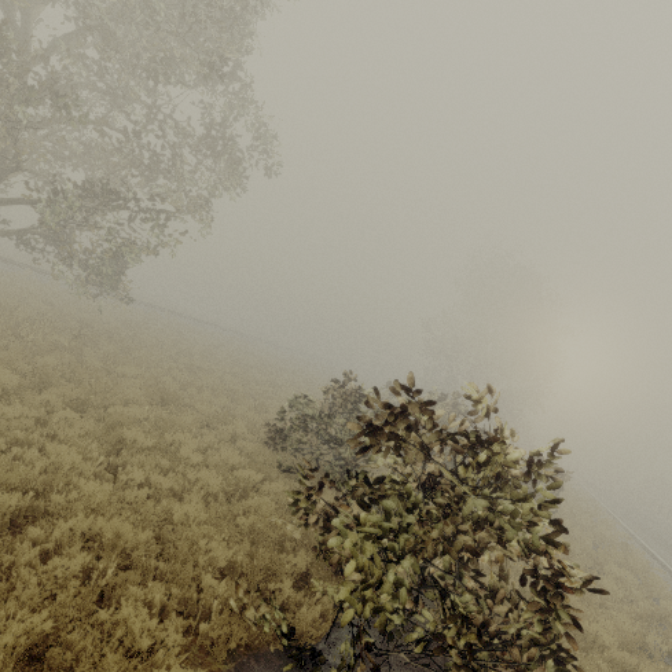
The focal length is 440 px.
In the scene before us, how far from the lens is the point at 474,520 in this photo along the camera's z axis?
13.7ft

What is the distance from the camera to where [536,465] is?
15.6 ft

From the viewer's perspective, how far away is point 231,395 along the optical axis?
17.1 meters

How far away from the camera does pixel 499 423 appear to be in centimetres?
529

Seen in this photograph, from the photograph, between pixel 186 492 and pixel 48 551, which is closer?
pixel 48 551

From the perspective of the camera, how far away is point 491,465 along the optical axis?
14.4 feet

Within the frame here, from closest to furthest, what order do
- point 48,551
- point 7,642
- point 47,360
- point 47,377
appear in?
point 7,642 < point 48,551 < point 47,377 < point 47,360

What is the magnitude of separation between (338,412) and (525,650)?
7531 millimetres

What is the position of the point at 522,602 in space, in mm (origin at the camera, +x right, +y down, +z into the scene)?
(2089, 2984, 4618)

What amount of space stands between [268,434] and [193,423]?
1.96 metres

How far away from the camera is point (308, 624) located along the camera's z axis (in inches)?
215

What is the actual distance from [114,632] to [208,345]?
90.2ft

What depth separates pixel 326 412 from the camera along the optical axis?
11.2 metres

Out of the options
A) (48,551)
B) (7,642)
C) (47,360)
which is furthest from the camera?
(47,360)

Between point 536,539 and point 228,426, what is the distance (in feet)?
33.1

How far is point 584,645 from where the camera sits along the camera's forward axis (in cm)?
771

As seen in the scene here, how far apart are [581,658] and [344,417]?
286 inches

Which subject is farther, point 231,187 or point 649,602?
point 231,187

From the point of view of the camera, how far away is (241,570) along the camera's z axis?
6.46 metres

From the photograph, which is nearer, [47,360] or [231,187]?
[47,360]

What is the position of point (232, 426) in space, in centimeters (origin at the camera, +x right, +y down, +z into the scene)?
(-293, 266, 1267)

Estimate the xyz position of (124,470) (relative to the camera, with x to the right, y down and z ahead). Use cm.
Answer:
(-374, 243, 788)

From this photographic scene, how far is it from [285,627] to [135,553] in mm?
2196
